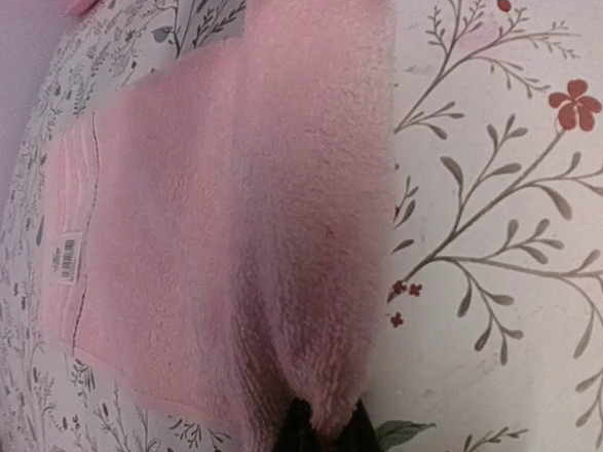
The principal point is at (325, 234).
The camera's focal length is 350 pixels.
1. Compute the offset of the white tag from the fingertips (where they meet when closed) in the camera frame, x forward, y right, z up, in mm.
84, -164, 33
